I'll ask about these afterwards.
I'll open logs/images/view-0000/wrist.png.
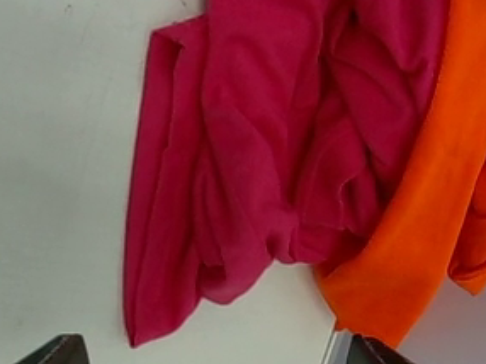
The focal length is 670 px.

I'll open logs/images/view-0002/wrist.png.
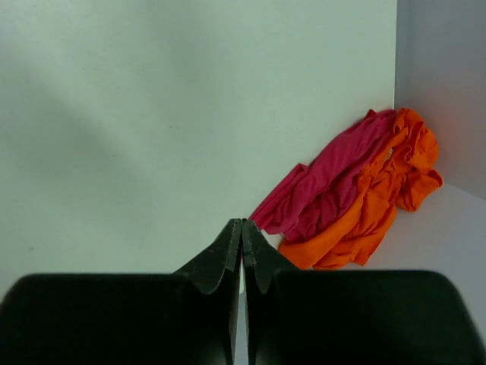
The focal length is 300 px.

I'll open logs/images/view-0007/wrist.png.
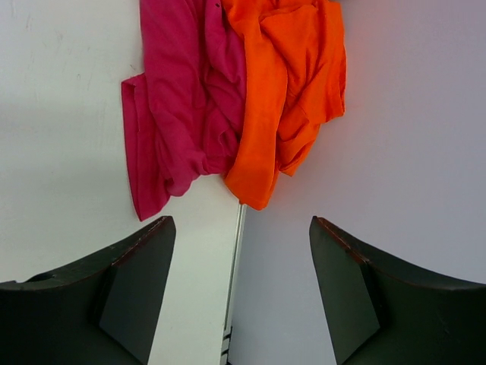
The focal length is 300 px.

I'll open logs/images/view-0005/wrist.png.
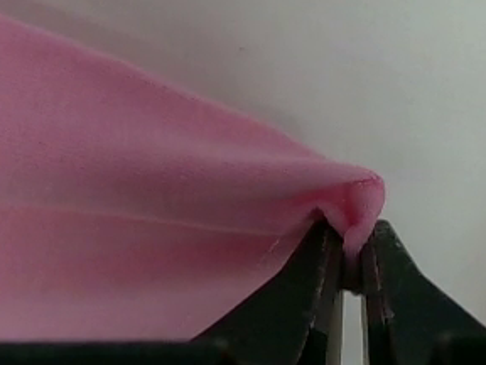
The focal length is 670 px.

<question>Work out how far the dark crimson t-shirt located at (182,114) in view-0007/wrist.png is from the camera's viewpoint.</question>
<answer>approximately 31.7 centimeters</answer>
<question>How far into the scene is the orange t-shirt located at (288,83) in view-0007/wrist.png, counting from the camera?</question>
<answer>approximately 36.1 centimeters</answer>
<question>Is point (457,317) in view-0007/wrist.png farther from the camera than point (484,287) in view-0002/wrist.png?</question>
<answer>no</answer>
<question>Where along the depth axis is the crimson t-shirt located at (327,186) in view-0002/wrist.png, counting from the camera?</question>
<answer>approximately 54.3 centimeters</answer>
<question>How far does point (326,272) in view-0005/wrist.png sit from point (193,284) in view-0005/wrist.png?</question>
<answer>approximately 5.9 centimeters</answer>
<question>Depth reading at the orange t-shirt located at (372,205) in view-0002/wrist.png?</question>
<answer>approximately 58.1 centimeters</answer>
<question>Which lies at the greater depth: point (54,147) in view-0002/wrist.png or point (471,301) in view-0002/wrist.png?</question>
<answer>point (471,301) in view-0002/wrist.png</answer>
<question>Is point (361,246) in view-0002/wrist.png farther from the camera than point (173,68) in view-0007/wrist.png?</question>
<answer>yes</answer>
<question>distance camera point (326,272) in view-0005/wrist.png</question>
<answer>approximately 11.2 centimeters</answer>
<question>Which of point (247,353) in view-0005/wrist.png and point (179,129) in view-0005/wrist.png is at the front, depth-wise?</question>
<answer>point (247,353) in view-0005/wrist.png</answer>
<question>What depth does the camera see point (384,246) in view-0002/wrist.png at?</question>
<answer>approximately 63.8 centimeters</answer>
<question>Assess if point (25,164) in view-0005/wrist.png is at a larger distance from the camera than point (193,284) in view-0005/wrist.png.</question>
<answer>no</answer>
